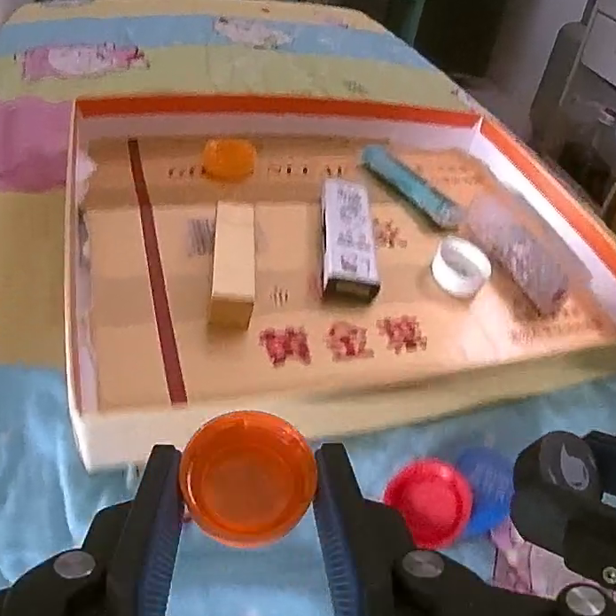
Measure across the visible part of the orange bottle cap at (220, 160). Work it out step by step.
Physical size ≈ 3.1 cm
Opposite edges: (201, 160), (255, 160)
Apparent size = 255 - 201 = 54 px
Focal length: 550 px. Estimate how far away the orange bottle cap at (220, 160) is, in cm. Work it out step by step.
Depth = focal length × physical size / apparent size = 550 × 3.1 / 54 = 31.6 cm
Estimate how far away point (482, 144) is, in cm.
37.6
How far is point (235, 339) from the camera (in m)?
0.222
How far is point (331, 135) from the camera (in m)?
0.358
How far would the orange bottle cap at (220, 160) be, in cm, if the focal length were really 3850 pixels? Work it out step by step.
Depth = focal length × physical size / apparent size = 3850 × 3.1 / 54 = 221.0 cm
